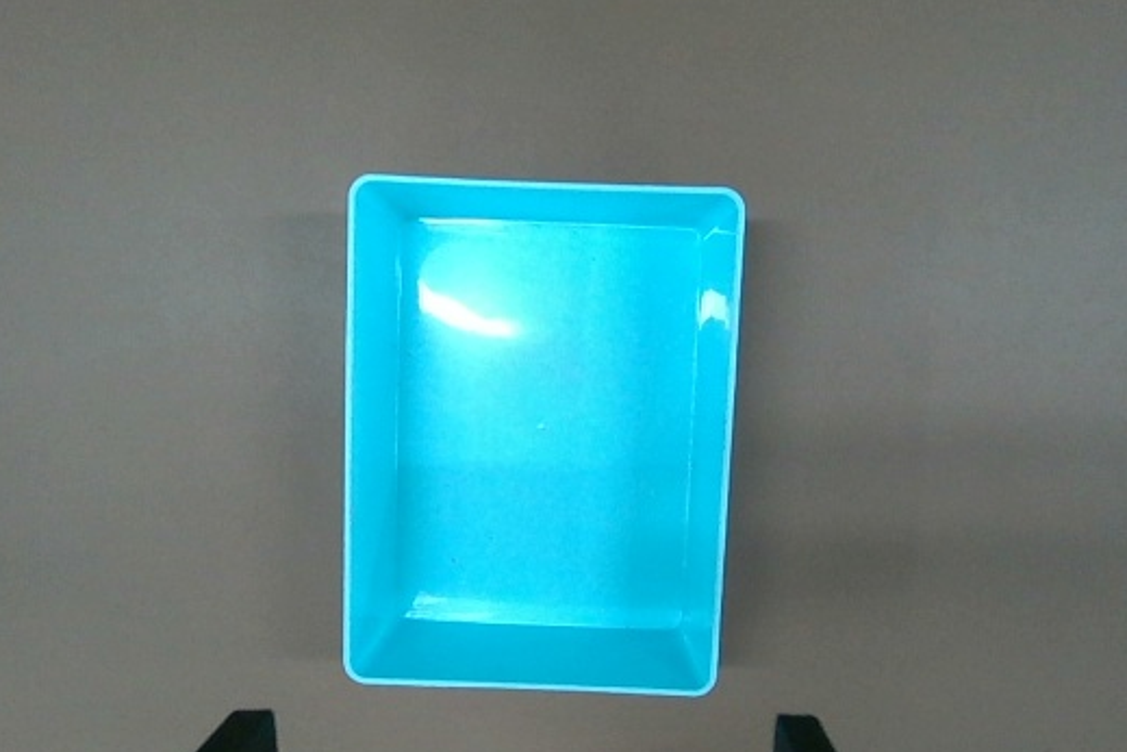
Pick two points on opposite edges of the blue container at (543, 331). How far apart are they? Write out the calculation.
True span ≈ 24.7 cm
Edges: (348, 428), (728, 442)
Apparent span = √((728 − 348)² + (442 − 428)²) = 380 px
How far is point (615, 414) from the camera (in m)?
0.62
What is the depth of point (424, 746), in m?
0.65
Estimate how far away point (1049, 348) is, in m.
0.62
